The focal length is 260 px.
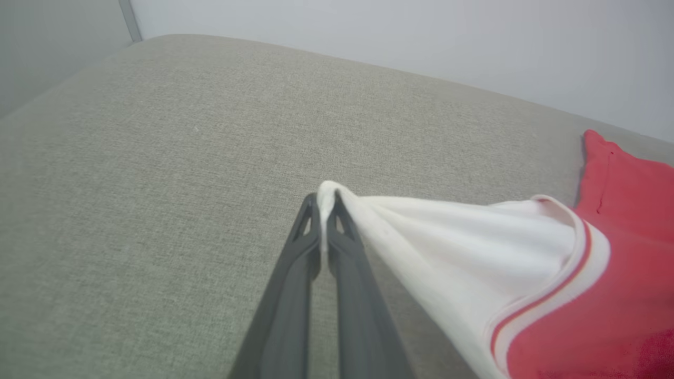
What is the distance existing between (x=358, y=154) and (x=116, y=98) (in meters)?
0.240

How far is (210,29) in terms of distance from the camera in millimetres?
566

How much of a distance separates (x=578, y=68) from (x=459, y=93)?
36.8 cm

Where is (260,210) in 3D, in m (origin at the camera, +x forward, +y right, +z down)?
(0.177, -0.051, 0.021)

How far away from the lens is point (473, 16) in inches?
18.79

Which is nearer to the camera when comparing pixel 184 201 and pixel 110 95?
pixel 184 201

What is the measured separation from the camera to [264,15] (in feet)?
1.746

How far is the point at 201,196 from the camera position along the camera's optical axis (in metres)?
0.178

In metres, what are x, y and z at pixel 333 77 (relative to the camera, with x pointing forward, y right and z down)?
(0.339, -0.002, -0.135)

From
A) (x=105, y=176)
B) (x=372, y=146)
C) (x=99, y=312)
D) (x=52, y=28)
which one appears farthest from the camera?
(x=52, y=28)

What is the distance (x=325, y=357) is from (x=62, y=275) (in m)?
0.150

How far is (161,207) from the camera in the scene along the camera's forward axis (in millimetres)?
168

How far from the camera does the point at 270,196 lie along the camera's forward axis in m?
0.185

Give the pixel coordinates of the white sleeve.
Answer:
(447, 237)

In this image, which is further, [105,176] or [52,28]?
[52,28]

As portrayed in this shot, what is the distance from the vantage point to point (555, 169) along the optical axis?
0.262 meters

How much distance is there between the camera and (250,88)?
0.926 ft

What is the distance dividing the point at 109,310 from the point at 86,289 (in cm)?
2.0
